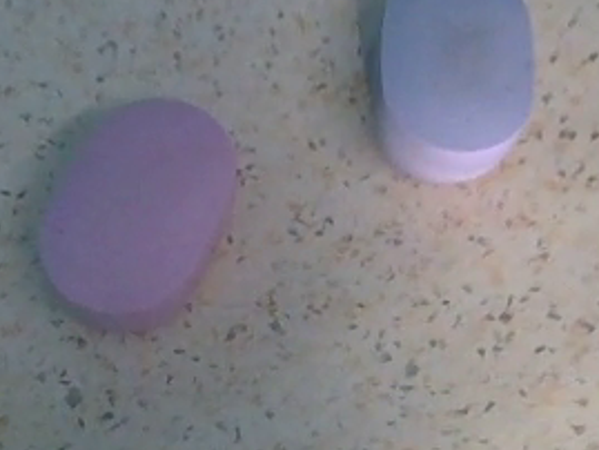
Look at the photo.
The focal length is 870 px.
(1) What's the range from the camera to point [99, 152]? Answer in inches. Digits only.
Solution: 8.4
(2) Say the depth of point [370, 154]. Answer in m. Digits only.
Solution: 0.247
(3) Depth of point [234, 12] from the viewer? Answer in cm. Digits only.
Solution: 26.2
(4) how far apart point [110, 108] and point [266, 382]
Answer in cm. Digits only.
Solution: 9.1
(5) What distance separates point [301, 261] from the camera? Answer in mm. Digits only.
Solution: 232
